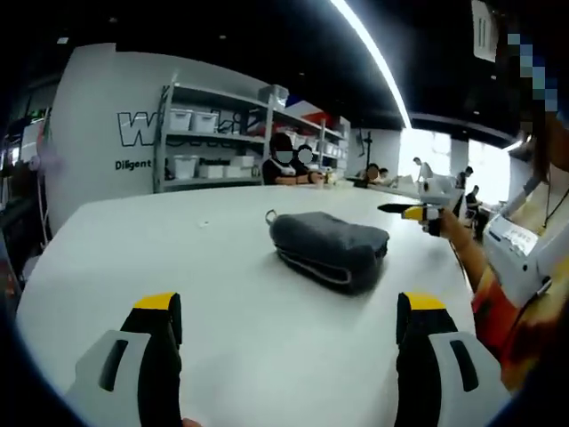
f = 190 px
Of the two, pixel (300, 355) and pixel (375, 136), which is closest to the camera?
pixel (300, 355)
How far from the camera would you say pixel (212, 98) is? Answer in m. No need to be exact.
approx. 2.1 meters
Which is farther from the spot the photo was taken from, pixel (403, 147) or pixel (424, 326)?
pixel (403, 147)
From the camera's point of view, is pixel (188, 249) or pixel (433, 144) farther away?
pixel (433, 144)
